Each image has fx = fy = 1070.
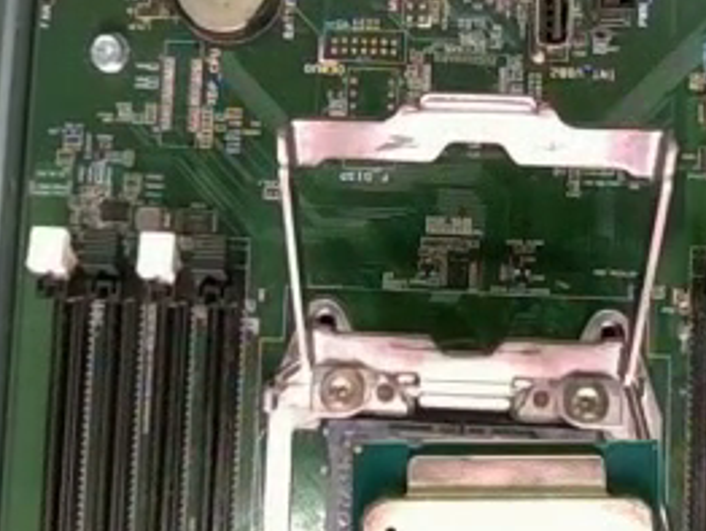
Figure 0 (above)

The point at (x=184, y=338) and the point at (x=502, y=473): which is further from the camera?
The point at (x=184, y=338).
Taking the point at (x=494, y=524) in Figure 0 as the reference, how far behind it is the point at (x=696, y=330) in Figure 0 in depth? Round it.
5 cm.
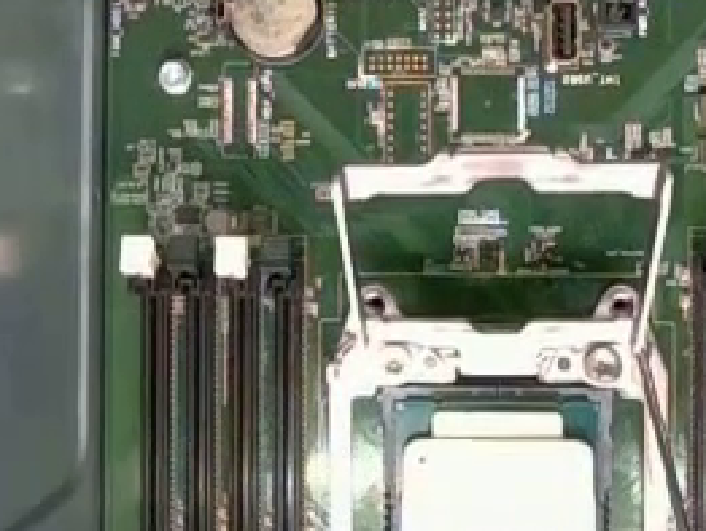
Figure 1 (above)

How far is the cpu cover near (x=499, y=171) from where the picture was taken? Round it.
24 cm.
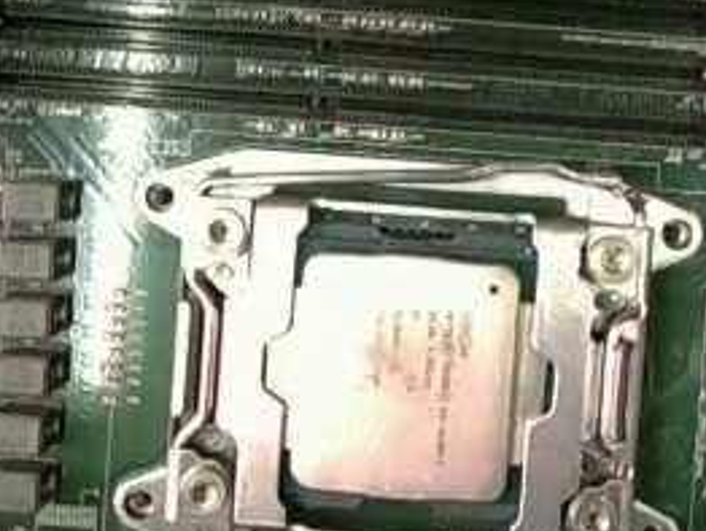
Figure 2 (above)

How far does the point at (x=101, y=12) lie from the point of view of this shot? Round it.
19 cm.
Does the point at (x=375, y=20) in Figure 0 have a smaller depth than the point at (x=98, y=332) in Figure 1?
Yes.
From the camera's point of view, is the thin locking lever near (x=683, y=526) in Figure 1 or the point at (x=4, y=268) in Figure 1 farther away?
The thin locking lever near (x=683, y=526) in Figure 1.
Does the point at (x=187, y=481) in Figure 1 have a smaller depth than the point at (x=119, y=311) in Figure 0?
No.
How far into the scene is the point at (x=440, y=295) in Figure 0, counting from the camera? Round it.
21 cm.
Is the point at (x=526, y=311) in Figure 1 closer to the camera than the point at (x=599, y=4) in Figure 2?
No.
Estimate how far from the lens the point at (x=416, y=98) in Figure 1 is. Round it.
24 cm.
